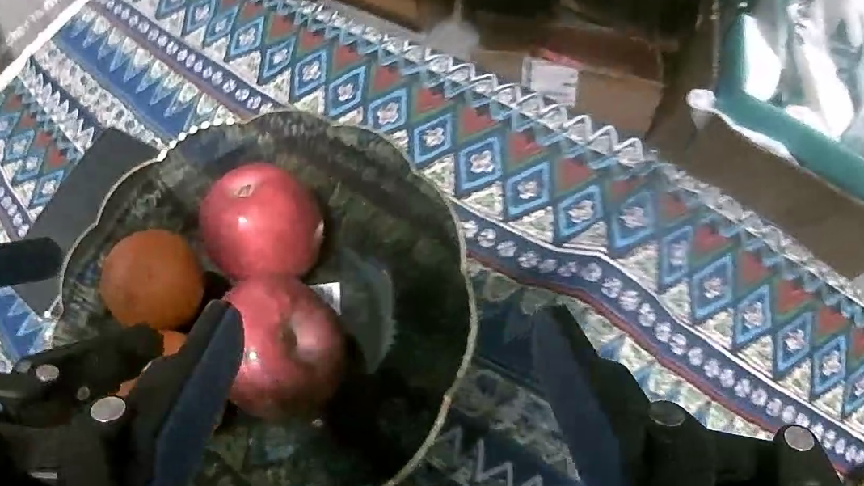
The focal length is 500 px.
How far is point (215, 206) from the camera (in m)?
0.260
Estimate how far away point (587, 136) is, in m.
0.299
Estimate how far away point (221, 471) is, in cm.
23.6
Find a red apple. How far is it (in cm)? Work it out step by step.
Position in the image: (260, 221)
Opposite edges: (199, 223), (322, 218)
Size in pixels = √((322 - 199)² + (223 - 218)²) = 123 px
Physical size ≈ 6.8 cm
Distance = focal length × physical size / size in pixels = 500 × 6.8 / 123 = 27.6 cm
